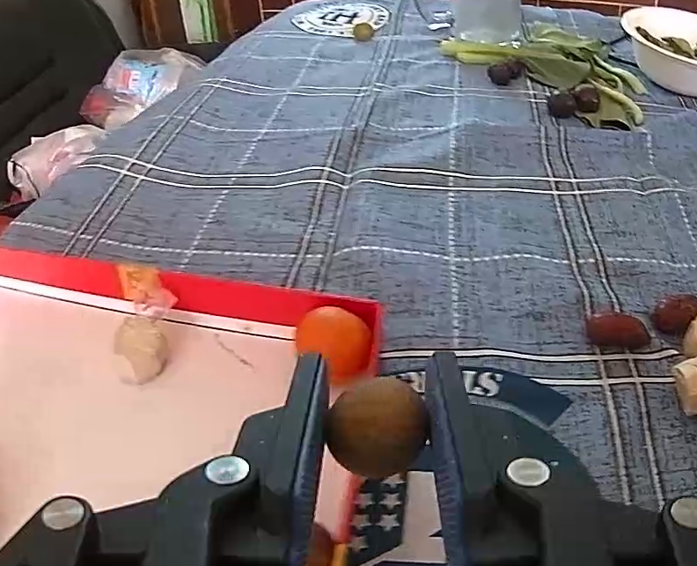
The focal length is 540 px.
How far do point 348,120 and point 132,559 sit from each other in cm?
39.8

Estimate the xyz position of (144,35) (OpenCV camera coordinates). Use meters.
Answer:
(-0.679, -0.794, 1.552)

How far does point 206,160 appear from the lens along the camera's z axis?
1.304 feet

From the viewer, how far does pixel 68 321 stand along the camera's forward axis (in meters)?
0.26

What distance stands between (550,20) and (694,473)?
0.59 m

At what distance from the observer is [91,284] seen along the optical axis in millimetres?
267

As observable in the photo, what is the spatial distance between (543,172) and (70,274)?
0.30 m

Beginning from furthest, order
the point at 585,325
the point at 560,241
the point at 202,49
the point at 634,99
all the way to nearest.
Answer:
the point at 202,49 → the point at 634,99 → the point at 560,241 → the point at 585,325

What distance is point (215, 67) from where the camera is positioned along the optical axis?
528mm

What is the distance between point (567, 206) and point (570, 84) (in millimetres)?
195

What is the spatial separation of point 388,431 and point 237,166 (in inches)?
12.42

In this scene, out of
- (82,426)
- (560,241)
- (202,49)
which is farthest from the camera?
(202,49)

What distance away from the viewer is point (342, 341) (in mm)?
219

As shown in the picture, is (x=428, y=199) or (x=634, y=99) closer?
(x=428, y=199)

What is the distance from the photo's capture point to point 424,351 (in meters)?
0.25

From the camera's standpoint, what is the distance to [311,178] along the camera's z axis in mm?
363

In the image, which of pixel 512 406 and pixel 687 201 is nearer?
pixel 512 406

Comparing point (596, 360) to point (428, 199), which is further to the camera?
point (428, 199)

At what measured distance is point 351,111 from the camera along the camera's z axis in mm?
439

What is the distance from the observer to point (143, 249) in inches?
12.64

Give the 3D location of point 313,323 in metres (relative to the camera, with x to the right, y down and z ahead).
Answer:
(-0.014, 0.017, 0.224)

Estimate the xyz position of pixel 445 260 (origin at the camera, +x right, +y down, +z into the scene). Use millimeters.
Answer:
(53, -12, 293)

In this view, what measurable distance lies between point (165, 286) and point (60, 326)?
6.8cm
